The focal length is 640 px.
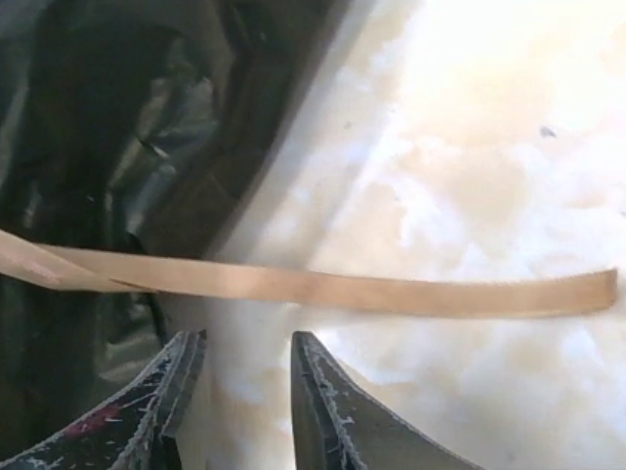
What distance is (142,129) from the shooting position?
0.579 ft

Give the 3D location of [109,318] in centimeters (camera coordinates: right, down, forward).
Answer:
(-6.0, 2.4, 18.2)

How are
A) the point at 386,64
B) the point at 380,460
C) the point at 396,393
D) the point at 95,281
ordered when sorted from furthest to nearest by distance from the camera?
1. the point at 386,64
2. the point at 396,393
3. the point at 95,281
4. the point at 380,460

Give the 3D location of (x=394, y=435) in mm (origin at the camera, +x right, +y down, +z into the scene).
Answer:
(11, 27, 87)

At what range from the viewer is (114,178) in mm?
178

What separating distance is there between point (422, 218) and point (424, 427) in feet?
0.21

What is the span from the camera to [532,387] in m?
0.17

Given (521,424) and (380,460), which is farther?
(521,424)

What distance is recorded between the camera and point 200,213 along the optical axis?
0.19 metres

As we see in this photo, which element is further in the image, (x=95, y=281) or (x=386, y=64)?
(x=386, y=64)

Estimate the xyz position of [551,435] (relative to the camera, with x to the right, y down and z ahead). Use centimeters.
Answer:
(6.2, 5.2, 17.0)

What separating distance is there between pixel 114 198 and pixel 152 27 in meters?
0.05

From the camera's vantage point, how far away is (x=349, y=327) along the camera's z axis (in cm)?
20.0

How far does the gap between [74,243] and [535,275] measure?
5.11 inches

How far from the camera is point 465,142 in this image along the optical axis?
0.20 meters

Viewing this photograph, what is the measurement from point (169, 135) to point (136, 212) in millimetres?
24

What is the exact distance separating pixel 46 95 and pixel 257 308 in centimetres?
9.5

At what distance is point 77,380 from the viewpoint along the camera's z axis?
175mm

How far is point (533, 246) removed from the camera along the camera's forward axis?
0.614ft

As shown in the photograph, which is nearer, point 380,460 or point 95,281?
point 380,460

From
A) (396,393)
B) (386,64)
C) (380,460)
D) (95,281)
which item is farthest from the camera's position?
(386,64)

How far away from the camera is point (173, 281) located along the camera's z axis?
0.570 feet

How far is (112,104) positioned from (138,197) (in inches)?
1.04
